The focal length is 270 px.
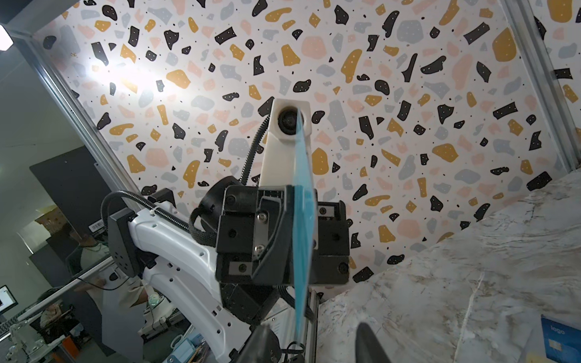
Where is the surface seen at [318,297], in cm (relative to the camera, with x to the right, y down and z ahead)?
(8.1, 30.5, 75.2)

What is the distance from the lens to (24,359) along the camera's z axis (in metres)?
2.408

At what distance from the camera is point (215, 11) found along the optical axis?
2.266ft

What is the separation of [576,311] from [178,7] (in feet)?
3.113

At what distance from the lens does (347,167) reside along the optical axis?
27.70 inches

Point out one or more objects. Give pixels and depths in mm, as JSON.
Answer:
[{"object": "stand", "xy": [529, 345], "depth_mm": 278}]

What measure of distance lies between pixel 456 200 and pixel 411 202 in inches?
4.54

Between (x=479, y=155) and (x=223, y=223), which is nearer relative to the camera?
(x=223, y=223)

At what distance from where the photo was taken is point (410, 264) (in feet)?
2.015

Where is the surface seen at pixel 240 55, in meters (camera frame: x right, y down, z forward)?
(-0.123, -0.300, 0.698)

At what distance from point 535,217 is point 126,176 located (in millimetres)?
990

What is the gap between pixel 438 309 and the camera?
0.462 meters

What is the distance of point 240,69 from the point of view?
0.704 m

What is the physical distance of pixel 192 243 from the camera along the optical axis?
1.225 feet

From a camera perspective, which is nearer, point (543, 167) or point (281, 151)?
point (281, 151)

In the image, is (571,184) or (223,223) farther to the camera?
(571,184)

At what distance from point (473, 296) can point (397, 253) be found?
27.4 centimetres

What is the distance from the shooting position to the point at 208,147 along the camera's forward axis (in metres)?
0.751
